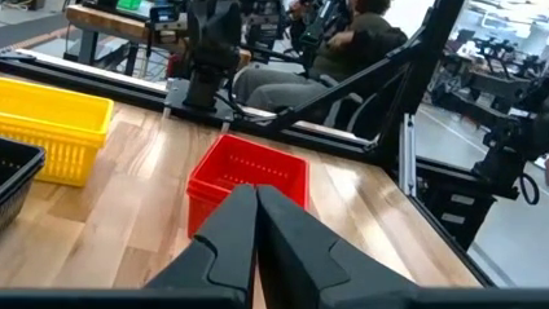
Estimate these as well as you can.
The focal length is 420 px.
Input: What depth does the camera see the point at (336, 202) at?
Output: about 613 mm
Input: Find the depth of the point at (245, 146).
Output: about 516 mm
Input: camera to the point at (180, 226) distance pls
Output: about 436 mm
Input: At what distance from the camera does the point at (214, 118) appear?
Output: about 730 mm
